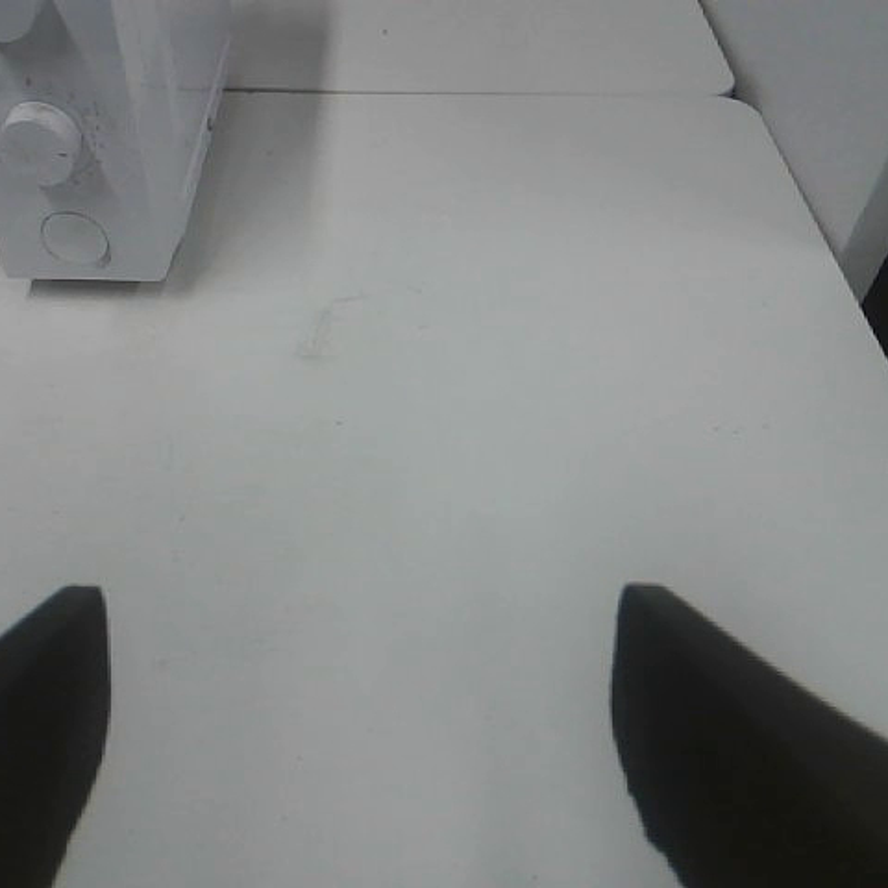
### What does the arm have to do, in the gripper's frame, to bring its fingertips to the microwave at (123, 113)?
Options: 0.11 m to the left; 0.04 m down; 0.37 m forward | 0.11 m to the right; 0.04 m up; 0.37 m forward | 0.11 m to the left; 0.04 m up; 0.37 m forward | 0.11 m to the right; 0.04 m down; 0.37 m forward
0.11 m to the left; 0.04 m up; 0.37 m forward

